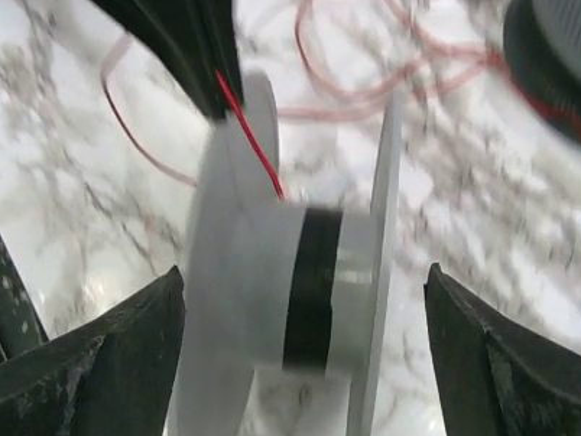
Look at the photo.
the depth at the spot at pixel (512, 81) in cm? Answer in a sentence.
The distance between the lens and the spot at pixel (512, 81) is 40.8 cm.
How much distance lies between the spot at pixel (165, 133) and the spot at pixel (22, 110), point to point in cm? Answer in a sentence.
Taking depth into account, the spot at pixel (165, 133) and the spot at pixel (22, 110) are 11.1 cm apart.
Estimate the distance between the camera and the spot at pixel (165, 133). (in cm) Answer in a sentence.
From the lens, the spot at pixel (165, 133) is about 41.6 cm away.
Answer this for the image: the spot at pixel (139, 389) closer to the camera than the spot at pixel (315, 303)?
yes
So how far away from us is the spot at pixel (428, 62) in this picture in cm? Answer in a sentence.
The estimated depth of the spot at pixel (428, 62) from the camera is 41.8 cm.
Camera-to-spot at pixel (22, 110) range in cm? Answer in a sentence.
The spot at pixel (22, 110) appears at a camera distance of 43.0 cm.
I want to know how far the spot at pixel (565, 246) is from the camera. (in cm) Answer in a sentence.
From the viewpoint of this photo, the spot at pixel (565, 246) is 37.2 cm away.
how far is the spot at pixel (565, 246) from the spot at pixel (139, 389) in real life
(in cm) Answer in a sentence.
The straight-line distance between the spot at pixel (139, 389) and the spot at pixel (565, 246) is 33.7 cm.
